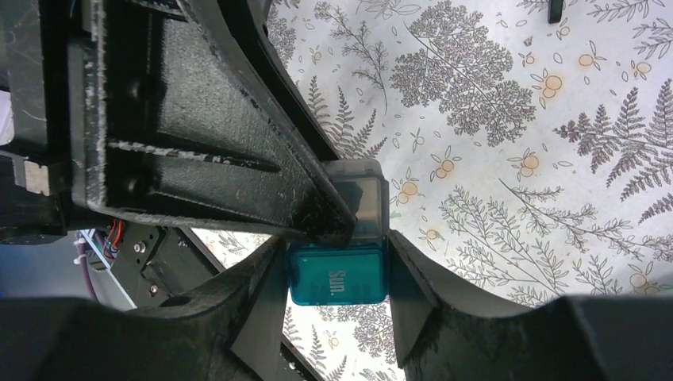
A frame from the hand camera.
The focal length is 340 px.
range to the teal cube at x=336, y=278 from gripper tips = 0.027 meters.
the grey cube at x=371, y=194 distance (gripper tips) = 0.036 meters.
